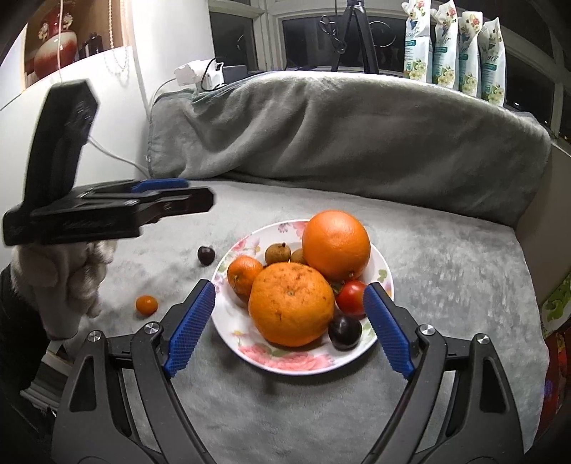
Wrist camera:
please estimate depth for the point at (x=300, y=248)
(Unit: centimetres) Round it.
The camera is 26 cm from the point at (x=300, y=248).
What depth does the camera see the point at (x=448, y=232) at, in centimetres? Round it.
I'd say 26 cm.
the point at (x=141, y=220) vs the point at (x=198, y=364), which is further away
Farther: the point at (x=198, y=364)
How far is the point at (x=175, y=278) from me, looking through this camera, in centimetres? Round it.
Roughly 25 cm.
